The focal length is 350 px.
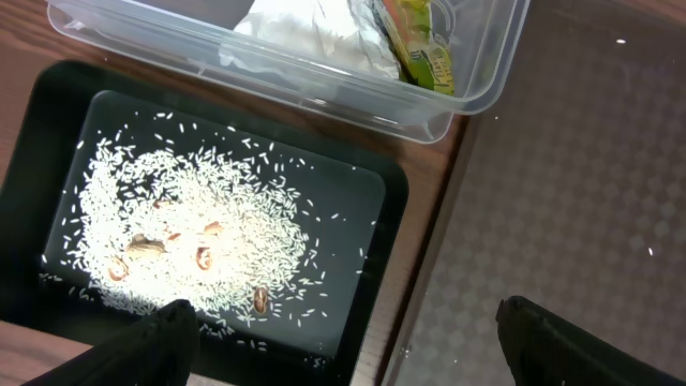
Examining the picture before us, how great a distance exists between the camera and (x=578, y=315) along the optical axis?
295 millimetres

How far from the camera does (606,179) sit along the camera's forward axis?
296 mm

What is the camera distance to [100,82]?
0.880 ft

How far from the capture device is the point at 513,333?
0.279 feet

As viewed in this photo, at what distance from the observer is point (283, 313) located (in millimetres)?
284

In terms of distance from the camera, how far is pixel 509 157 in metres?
0.292

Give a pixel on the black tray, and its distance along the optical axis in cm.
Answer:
[391,229], 27.4 cm

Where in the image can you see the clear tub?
(322, 91)

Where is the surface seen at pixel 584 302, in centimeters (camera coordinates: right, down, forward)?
(20.5, 9.3, 29.5)

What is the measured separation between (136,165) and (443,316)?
0.280m

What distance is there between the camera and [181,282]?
0.919 ft

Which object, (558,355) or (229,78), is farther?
(229,78)

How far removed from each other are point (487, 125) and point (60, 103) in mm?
333

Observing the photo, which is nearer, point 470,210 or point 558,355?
point 558,355

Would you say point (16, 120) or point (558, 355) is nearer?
point (558, 355)

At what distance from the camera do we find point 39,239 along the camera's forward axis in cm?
27.3

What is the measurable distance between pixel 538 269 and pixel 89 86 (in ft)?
1.288

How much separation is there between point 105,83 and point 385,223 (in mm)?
247

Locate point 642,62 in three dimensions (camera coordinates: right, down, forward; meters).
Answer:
(0.256, -0.113, 0.297)
